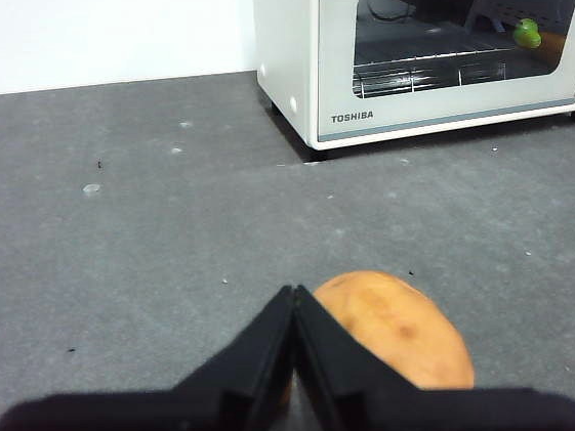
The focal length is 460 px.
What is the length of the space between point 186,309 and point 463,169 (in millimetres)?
291

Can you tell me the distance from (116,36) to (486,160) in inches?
21.24

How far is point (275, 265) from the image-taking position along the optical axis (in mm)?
333

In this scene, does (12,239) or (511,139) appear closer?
(12,239)

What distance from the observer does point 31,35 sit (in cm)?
65.0

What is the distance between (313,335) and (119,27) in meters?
0.69

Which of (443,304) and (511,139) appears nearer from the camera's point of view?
(443,304)

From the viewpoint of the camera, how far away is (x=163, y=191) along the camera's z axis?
1.393 ft

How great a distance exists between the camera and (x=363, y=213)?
38.5 cm

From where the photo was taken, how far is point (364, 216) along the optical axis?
1.250ft

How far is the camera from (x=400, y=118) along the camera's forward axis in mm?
448

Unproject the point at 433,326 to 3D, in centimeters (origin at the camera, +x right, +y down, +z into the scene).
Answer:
(6.6, 5.0, 21.2)

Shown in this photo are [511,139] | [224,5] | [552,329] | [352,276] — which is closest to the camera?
[352,276]

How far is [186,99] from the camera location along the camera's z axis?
2.049ft

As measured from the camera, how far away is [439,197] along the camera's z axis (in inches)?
15.78

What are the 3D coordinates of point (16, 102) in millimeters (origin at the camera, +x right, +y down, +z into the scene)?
(-363, -151, 629)

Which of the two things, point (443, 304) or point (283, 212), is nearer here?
point (443, 304)

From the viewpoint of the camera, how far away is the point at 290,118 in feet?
1.56

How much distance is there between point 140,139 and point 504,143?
15.47 inches

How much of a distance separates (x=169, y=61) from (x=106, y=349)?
0.55 metres

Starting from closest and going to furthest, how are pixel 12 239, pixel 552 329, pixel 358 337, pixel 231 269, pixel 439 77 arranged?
pixel 358 337 < pixel 552 329 < pixel 231 269 < pixel 12 239 < pixel 439 77

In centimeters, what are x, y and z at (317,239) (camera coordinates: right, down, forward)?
(2.3, 1.8, 35.7)
